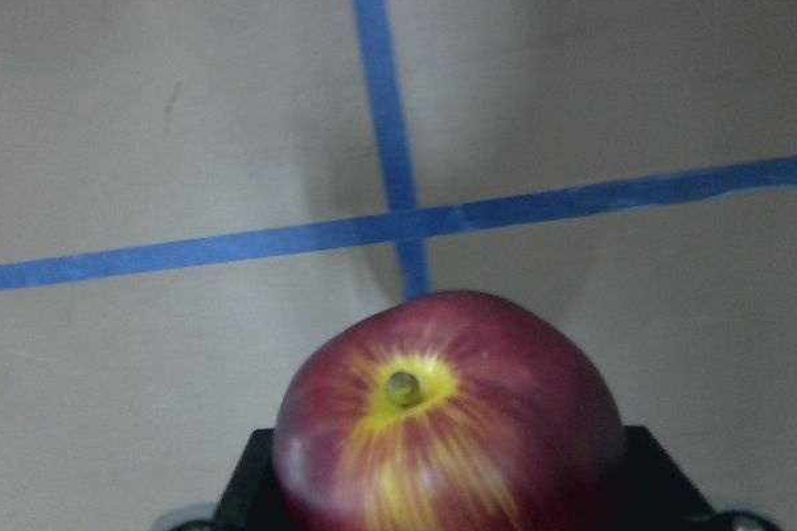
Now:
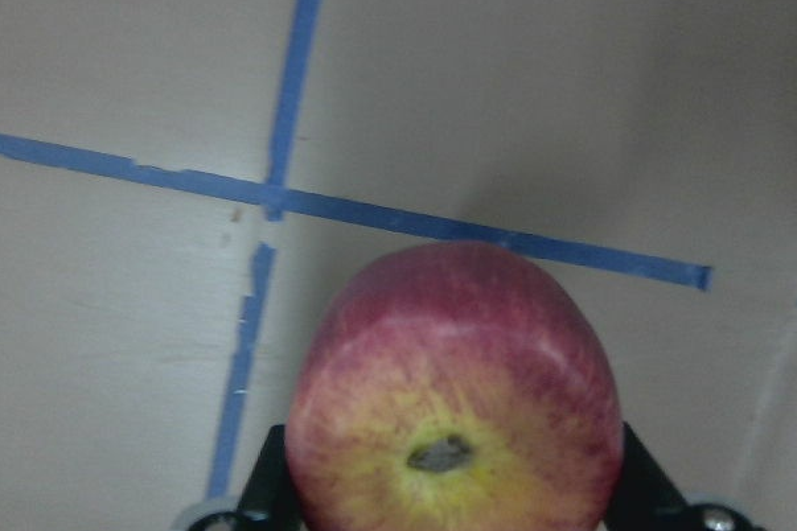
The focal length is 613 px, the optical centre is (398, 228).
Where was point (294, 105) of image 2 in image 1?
out of view
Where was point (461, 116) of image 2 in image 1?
out of view
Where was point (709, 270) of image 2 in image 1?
out of view
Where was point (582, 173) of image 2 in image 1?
out of view
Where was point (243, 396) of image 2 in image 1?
out of view
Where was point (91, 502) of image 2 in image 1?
out of view
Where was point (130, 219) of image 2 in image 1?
out of view
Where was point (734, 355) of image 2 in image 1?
out of view
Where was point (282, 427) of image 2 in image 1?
on the gripper
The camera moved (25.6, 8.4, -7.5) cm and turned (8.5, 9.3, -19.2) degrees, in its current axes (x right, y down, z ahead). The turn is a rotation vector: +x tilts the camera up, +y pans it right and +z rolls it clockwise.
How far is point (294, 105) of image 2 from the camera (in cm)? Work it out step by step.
Same point in image 1: out of view, so can't triangulate
Depth by eye ≈ 26.5 cm
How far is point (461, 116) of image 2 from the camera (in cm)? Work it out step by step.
Same point in image 1: out of view, so can't triangulate
Depth by eye ≈ 26.4 cm
